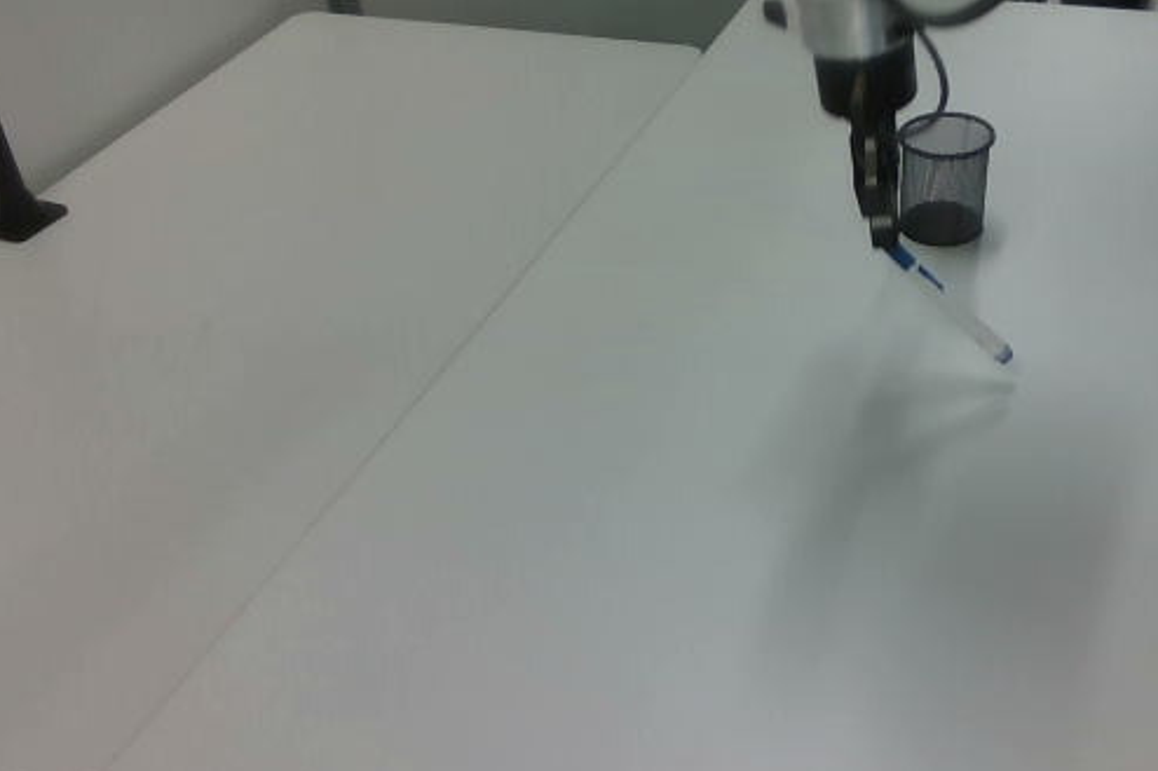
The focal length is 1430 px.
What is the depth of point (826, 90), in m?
1.06
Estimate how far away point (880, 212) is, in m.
1.10
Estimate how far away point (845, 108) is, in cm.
105.5
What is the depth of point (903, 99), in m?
1.05
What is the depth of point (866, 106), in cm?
104.7
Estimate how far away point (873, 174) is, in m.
1.06
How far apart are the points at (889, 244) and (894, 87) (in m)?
0.14
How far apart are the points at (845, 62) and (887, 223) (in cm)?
14.5
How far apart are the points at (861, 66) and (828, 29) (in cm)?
5.5
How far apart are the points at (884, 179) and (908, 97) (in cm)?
6.3
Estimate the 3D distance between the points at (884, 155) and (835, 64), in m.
0.08
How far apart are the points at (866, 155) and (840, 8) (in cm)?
11.8
